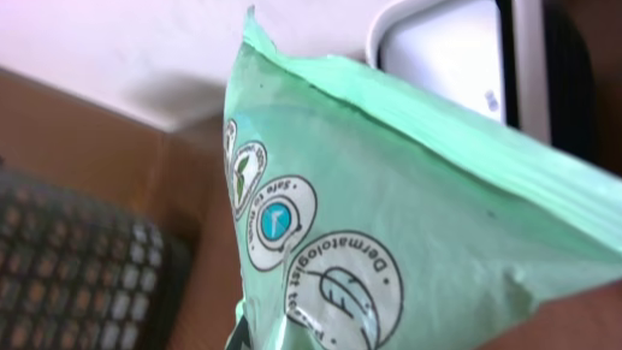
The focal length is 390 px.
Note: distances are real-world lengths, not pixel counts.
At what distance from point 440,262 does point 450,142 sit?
0.99 inches

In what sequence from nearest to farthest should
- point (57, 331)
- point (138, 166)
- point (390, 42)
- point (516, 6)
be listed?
1. point (516, 6)
2. point (390, 42)
3. point (57, 331)
4. point (138, 166)

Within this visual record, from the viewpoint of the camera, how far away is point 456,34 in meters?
0.163

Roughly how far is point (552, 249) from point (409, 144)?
32 millimetres

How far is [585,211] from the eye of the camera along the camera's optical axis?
6.6cm

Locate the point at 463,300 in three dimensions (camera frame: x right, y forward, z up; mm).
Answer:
(25, 64, -20)

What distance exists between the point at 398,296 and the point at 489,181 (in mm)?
29

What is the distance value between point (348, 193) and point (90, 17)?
0.479 meters

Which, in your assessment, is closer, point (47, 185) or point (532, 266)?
point (532, 266)

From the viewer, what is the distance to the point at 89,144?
2.616 ft

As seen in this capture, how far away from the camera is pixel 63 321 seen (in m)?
0.419

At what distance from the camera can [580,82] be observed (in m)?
0.164

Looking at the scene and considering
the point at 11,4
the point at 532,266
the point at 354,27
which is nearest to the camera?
the point at 532,266

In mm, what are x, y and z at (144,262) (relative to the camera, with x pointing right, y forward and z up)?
(-203, 474, -107)

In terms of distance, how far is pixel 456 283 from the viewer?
0.065m

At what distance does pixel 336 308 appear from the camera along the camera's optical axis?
0.221 feet

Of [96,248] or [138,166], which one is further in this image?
[138,166]

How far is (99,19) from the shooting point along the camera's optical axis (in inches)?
17.22

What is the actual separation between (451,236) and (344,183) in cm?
2.3

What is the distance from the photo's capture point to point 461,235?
0.069 m

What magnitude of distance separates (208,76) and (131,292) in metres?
0.287

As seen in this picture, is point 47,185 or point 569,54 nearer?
point 569,54

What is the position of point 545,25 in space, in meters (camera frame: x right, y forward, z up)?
(0.086, 0.142, 0.054)
